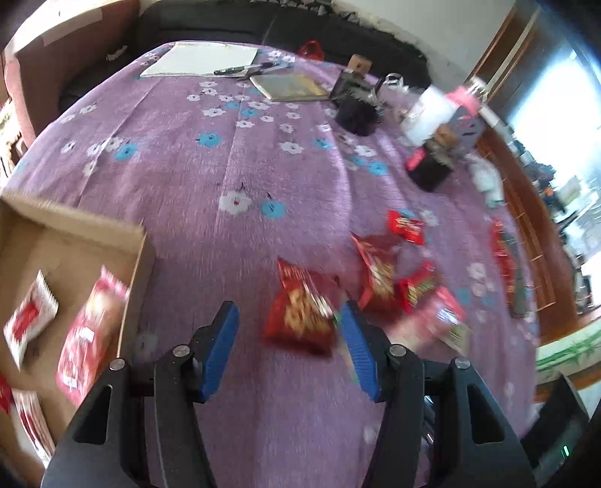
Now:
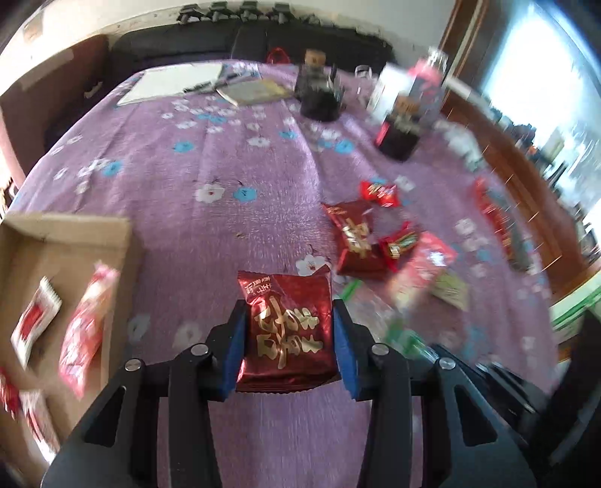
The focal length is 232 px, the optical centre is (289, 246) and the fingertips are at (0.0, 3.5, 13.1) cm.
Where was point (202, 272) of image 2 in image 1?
[220, 293]
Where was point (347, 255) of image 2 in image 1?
[369, 295]
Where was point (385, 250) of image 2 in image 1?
[404, 292]
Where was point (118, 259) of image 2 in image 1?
[128, 266]
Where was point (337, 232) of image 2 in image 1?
[362, 268]
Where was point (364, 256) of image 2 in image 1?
[386, 299]
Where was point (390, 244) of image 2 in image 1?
[409, 286]
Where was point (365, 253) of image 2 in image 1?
[387, 295]
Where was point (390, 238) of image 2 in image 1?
[410, 278]
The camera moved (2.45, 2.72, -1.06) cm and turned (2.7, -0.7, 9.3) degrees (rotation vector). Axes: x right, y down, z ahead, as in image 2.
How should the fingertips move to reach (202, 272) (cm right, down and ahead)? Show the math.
In image 1: (220, 293)
Lens distortion: small
Corrected for the turn = (220, 293) rotated by (-2.7, 0.7, -9.3) degrees = (232, 315)
Disparity in y = 315 - 272 = 43 px
Pixels from centre = 315 - 246 = 69 px
Depth = (focal length * move down - pixels from centre * move ahead) / disparity = (232 * 2.72 - 69 * (-1.06)) / 43 = (631.04 - (-73.14)) / 43 = 704.18 / 43 = 16.4 cm
Right of the camera ~ -6.5 cm
Down from the camera ~ 2.0 cm
From the fingertips = (right, down, depth) - fingertips = (-6.5, 2.0, 16.4) - (0.0, 3.5, 13.1) = (-6.5, -1.5, 3.3) cm
Between the fingers? no
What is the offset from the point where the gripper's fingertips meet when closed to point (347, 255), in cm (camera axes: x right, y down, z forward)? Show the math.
In image 1: (369, 295)
Lens distortion: small
Corrected for the turn = (369, 295) rotated by (-2.7, 0.7, -9.3) degrees = (381, 293)
Disparity in y = 293 - 255 = 38 px
Pixels from centre = 293 - 246 = 47 px
Depth = (focal length * move down - pixels from centre * move ahead) / disparity = (232 * 2.72 - 47 * (-1.06)) / 38 = (631.04 - (-49.82)) / 38 = 680.86 / 38 = 17.9 cm
Right of the camera = (x - centre x) * depth / focal length = (347 - 289) * 17.9 / 232 = 4.5 cm
Down from the camera = (y - centre y) * depth / focal length = (255 - 246) * 17.9 / 232 = 0.7 cm
From the fingertips = (right, down, depth) - fingertips = (4.5, 0.7, 17.9) - (0.0, 3.5, 13.1) = (4.5, -2.8, 4.8) cm
Between the fingers? no
